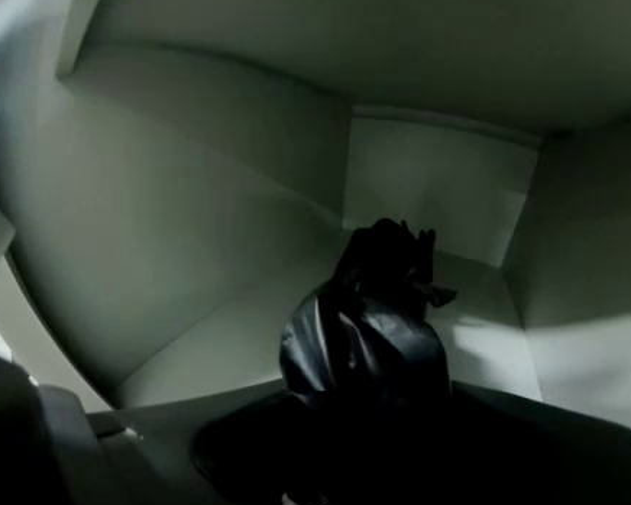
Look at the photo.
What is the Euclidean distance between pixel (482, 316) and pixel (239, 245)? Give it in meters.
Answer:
0.247 metres
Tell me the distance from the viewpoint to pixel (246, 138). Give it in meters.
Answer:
0.178 metres
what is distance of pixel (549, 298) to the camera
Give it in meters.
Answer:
0.119 metres
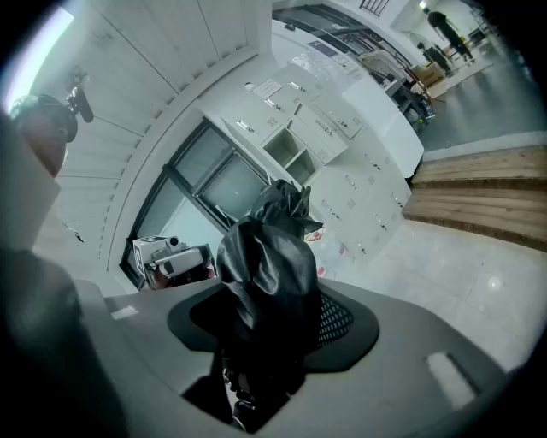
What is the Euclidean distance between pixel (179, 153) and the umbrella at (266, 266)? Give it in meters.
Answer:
2.298 metres
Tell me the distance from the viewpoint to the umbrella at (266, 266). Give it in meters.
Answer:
0.082 metres
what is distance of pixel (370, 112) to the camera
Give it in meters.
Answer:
0.807 metres
